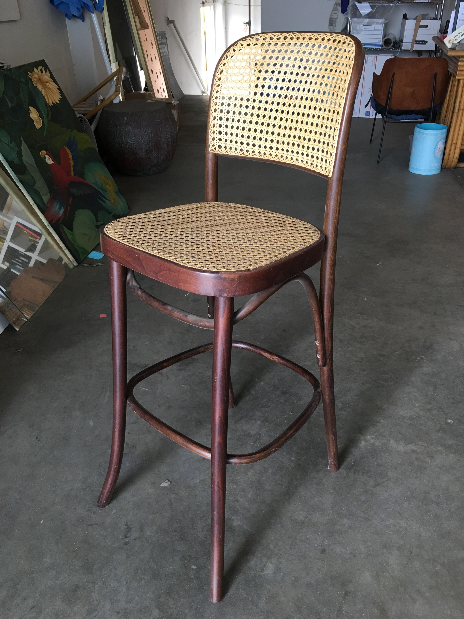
<question>Is the stone pot's width bigger than 0.28 m?</question>
<answer>yep</answer>
<question>What would the light blue wastebasket measure tip to tip (m)? Leave out the unit.</question>
<answer>0.34</answer>
